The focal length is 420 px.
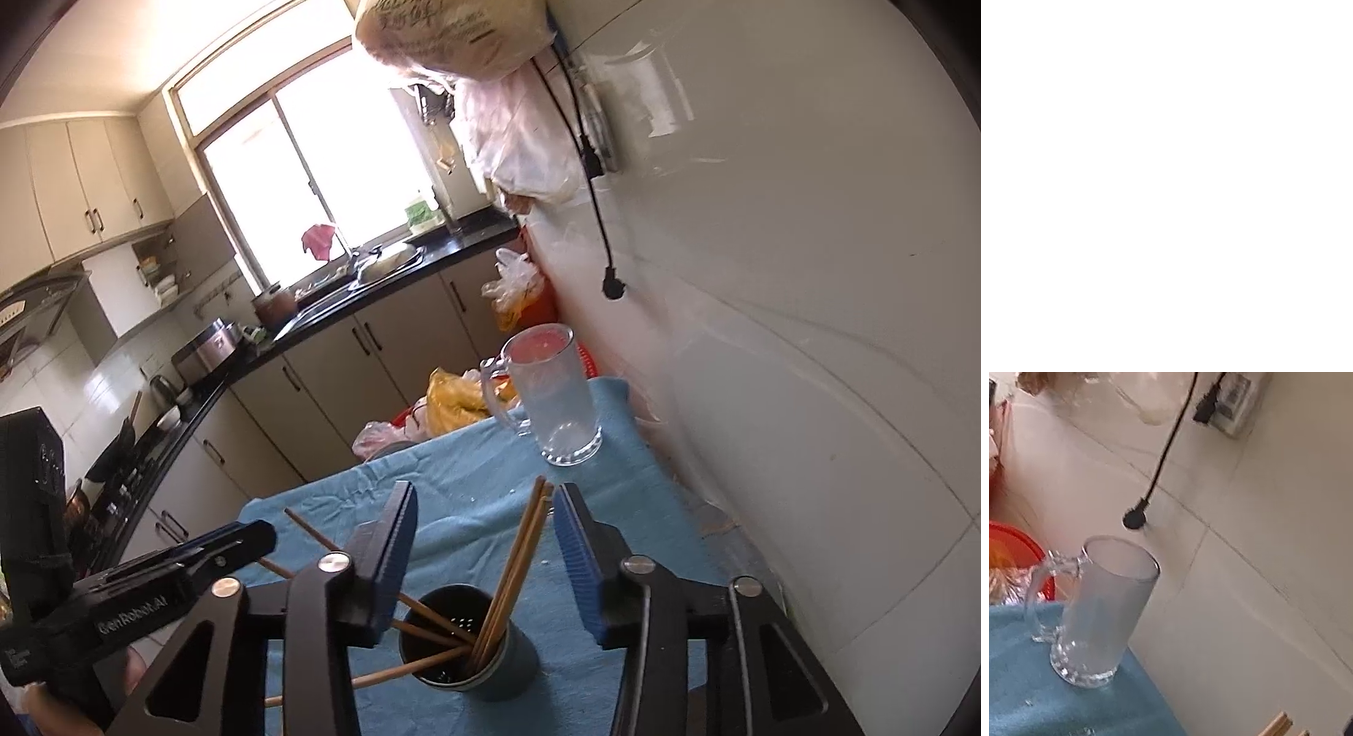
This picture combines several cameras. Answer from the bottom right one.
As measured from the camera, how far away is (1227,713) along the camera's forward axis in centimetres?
55.5

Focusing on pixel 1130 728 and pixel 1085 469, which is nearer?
pixel 1130 728

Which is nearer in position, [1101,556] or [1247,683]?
[1101,556]

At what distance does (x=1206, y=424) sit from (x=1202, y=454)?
0.145 feet

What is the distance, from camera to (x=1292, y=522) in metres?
0.49

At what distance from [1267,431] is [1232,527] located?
13.5 centimetres

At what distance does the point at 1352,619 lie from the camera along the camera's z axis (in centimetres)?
43.0

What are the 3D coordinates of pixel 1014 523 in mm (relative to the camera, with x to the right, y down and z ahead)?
(-417, -90, 1089)

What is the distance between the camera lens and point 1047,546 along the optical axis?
945 millimetres

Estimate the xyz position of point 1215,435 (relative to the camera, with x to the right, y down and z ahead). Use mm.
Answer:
(68, -163, 568)

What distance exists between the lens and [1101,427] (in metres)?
0.77

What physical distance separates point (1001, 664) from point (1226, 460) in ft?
1.26

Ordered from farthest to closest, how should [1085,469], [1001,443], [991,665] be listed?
[1001,443], [1085,469], [991,665]

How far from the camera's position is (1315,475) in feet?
1.52

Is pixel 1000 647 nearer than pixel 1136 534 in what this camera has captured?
Yes

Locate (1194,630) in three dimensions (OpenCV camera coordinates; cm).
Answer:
(3.5, 10.8, 60.9)

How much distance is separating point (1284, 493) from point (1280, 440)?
6.4cm

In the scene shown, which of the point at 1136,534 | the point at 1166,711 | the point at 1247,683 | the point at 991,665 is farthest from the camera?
the point at 1136,534

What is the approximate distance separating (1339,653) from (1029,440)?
2.840 feet

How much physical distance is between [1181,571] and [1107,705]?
0.25 m

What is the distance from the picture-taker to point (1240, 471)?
0.54 metres

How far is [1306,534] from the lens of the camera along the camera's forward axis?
0.47m

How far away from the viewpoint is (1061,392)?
865 millimetres
